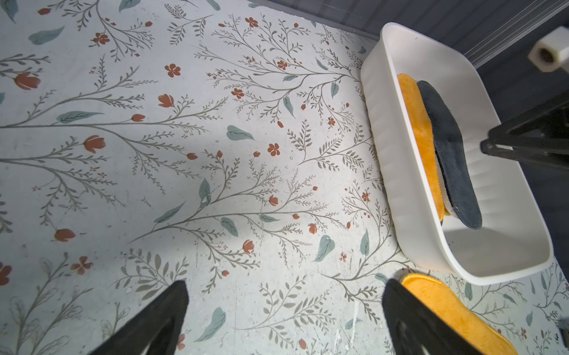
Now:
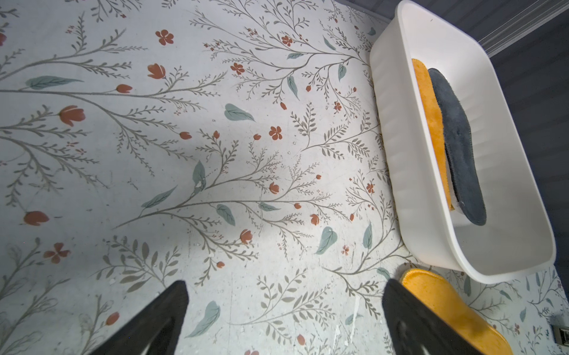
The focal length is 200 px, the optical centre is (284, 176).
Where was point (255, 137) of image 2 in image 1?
[255, 154]
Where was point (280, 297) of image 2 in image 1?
[282, 303]
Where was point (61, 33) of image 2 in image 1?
[85, 74]
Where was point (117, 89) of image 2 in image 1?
[132, 118]
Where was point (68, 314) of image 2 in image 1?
[92, 320]
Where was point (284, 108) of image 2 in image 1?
[281, 126]
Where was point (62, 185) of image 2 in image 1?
[86, 205]
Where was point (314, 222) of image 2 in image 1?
[312, 231]
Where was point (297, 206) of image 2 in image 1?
[295, 216]
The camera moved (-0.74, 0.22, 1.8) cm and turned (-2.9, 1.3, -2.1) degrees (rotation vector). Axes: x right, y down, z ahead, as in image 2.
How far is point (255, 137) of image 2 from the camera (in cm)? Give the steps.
In image 1: (255, 154)
Lens distortion: small
With the camera's turn undone = (255, 154) rotated by (2.9, -1.3, 2.1) degrees = (251, 142)
Parallax in y = 142 - 137 = 5 px, too small to triangulate
Depth by eye ~ 21.7 cm
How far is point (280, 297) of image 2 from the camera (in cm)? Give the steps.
In image 1: (282, 303)
Lens distortion: small, but non-square pixels can throw off triangulation
Depth by eye ~ 18.7 cm
